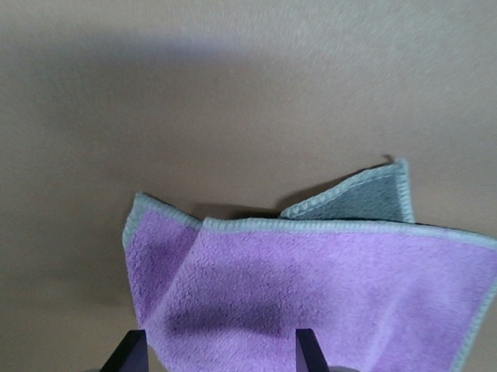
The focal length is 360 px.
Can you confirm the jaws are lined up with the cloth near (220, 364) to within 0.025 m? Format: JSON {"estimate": true}
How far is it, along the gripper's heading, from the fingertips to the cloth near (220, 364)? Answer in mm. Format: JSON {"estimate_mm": 5}
